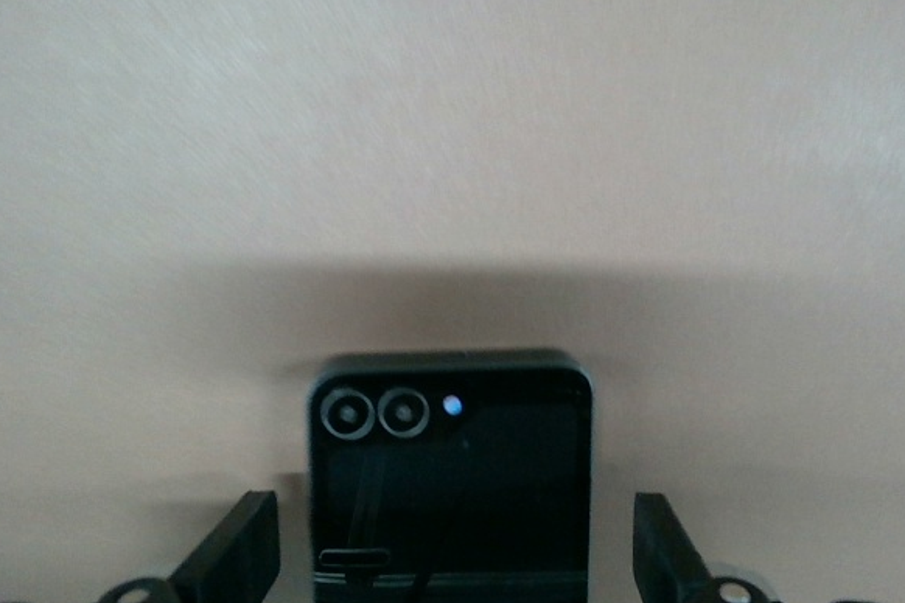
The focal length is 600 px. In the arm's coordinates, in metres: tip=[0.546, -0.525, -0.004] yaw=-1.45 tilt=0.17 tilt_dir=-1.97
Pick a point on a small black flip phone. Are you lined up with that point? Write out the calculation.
Small black flip phone: at (451, 435)
Where the gripper would land: (456, 506)
Gap right in the picture ≈ -0.001 m
Gap up in the picture ≈ 0.026 m
Picture right, in the arm's axes = (cos(yaw), sin(yaw)) = (cos(-1.45), sin(-1.45)) = (0.121, -0.993)
Picture up, in the arm's axes = (-sin(yaw), cos(yaw)) = (0.993, 0.121)
Move = gap right · picture right + gap up · picture up = -0.001 · (0.121, -0.993) + 0.026 · (0.993, 0.121) = (0.026, 0.004) m
Target = tip + move = (0.546, -0.525) + (0.026, 0.004) = (0.572, -0.521) m
Length of the move = √(0.026² + 0.004²) = 0.026 m
Lined up (within 0.02 m)? 0.026 ≥ 0.02, so no
